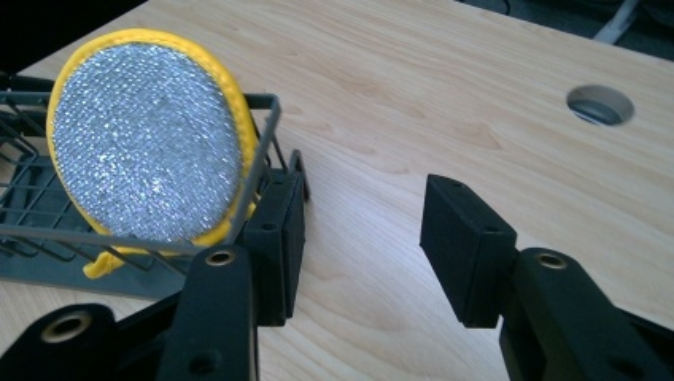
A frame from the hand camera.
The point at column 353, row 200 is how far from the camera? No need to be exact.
10 inches

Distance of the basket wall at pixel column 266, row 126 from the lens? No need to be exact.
7 inches

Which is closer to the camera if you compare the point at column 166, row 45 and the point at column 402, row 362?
The point at column 166, row 45

